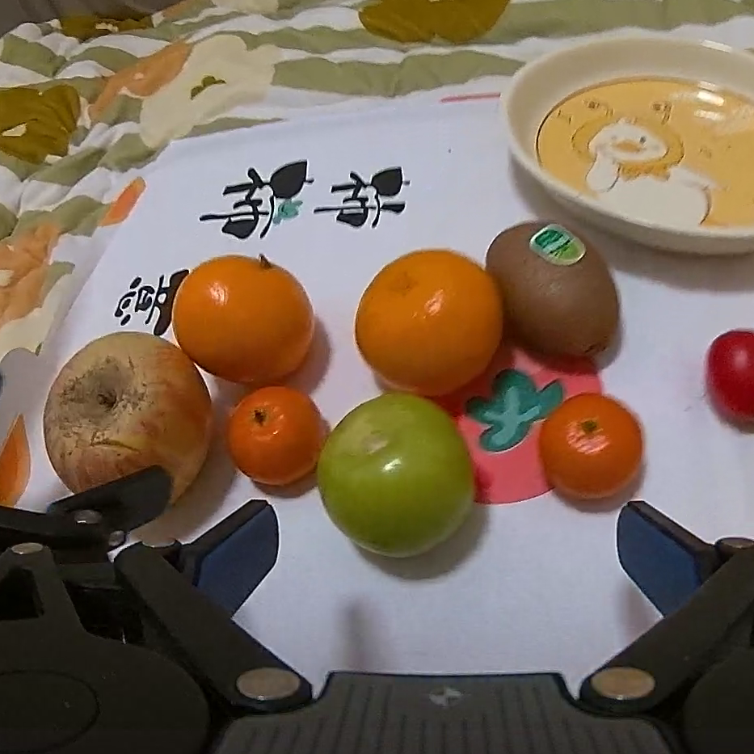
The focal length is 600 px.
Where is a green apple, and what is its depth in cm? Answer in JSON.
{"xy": [396, 473], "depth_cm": 18.3}
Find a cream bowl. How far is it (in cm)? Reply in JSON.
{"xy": [681, 145], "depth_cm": 30.9}
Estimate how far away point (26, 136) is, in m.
0.832
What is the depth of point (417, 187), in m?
0.329
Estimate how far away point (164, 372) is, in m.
0.209
